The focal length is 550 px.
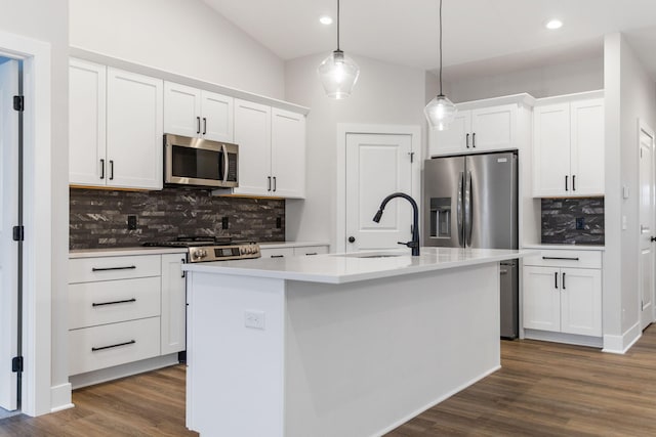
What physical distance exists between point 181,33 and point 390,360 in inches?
134

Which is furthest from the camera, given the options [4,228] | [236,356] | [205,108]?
[205,108]

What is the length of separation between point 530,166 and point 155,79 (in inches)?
138

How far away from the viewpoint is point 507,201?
5121 millimetres

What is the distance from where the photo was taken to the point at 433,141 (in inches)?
223

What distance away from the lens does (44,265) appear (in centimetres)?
312

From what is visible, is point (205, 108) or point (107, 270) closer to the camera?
point (107, 270)

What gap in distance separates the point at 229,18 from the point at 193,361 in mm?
3612

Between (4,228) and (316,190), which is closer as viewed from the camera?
(4,228)

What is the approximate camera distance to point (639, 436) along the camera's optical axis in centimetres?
276

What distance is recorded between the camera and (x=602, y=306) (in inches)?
185

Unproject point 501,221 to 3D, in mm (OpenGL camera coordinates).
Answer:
(1626, -29, -5152)

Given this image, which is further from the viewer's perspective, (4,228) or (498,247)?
(498,247)

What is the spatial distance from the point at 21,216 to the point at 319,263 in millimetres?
1824

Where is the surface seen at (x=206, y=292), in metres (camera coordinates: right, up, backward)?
(-0.55, -0.34, -2.50)

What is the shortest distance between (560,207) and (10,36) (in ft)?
15.9

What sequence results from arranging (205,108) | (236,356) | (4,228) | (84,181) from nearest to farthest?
(236,356)
(4,228)
(84,181)
(205,108)

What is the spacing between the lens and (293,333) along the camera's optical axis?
7.39 ft

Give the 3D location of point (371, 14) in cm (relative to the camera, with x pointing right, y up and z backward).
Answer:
(37, 172, -465)

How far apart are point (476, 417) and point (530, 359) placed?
155 centimetres

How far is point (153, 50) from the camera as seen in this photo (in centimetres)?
452

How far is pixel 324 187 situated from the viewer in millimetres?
5547

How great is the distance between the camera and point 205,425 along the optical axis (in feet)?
8.29
